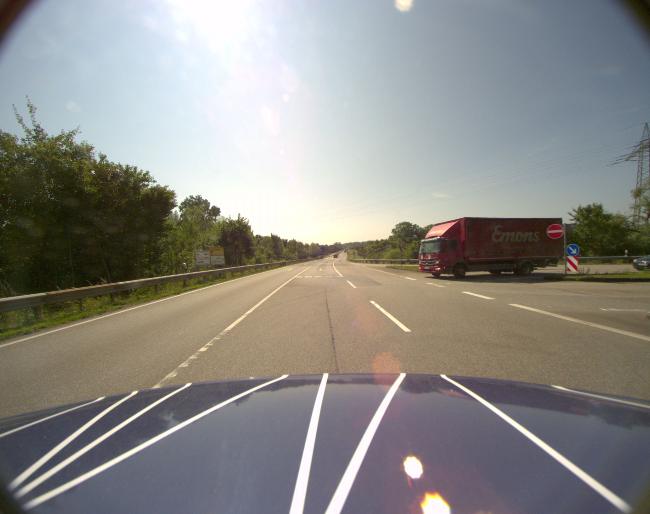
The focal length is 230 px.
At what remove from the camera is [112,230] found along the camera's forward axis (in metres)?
13.4

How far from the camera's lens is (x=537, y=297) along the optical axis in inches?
312

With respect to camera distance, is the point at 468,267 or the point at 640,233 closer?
the point at 468,267

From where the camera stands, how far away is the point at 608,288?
9014 millimetres

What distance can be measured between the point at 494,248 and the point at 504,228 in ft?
4.81

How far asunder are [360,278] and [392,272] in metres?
5.49

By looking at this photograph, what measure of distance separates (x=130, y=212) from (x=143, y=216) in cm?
62

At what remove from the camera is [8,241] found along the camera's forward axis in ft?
31.3

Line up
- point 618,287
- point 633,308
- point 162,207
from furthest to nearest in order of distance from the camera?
point 162,207 > point 618,287 > point 633,308

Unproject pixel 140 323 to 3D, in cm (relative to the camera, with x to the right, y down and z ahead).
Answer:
(-479, 163, 588)

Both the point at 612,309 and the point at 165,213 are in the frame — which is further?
the point at 165,213

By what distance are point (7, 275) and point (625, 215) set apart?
61502mm

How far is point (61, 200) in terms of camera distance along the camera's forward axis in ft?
31.1

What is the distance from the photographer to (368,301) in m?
7.95

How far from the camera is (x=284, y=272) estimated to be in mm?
23144

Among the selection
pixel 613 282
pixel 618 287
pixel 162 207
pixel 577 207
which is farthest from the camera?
pixel 577 207

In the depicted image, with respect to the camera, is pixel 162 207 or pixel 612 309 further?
pixel 162 207

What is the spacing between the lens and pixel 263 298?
9.03 meters

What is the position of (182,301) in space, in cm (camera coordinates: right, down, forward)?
(-547, 159, 870)

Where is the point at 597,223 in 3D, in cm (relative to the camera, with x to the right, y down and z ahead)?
(3598, -476, 3029)

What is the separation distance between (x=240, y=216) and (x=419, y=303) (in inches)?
994

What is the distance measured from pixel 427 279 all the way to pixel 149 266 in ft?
67.6

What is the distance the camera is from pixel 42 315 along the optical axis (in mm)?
5718
